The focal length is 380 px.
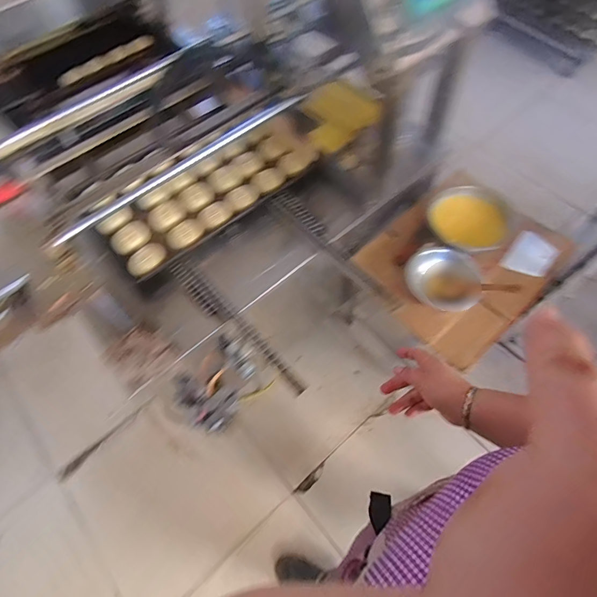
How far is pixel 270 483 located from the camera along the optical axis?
1.321 m

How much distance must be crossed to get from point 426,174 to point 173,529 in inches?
56.42

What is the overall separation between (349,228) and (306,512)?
94.5 cm

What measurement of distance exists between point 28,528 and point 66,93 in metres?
1.493

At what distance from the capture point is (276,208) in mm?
1027

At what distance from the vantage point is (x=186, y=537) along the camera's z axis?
1283 mm

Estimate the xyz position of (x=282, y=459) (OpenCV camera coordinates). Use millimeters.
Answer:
(-58, 567, 1348)

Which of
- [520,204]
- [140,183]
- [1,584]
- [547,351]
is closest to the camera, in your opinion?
[547,351]

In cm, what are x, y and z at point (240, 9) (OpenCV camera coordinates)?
(-14.8, -73.1, 96.8)

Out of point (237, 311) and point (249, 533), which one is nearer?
point (237, 311)

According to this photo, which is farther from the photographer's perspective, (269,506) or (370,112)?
(269,506)

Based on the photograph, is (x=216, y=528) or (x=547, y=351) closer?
(x=547, y=351)

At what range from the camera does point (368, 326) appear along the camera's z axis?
59.32 inches

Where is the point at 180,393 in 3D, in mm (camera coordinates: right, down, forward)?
(-336, 270, 1083)

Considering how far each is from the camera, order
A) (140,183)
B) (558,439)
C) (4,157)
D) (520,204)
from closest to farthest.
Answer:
(558,439)
(4,157)
(140,183)
(520,204)

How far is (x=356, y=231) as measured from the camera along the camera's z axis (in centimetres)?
114.1

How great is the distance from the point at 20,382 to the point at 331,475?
4.249 ft

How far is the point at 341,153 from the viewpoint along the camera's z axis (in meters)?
1.048

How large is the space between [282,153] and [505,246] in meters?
0.678

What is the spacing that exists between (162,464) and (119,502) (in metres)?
0.178

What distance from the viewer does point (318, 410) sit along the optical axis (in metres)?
1.401

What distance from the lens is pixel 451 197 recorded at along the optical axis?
108.7cm

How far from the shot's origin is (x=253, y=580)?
3.875 feet
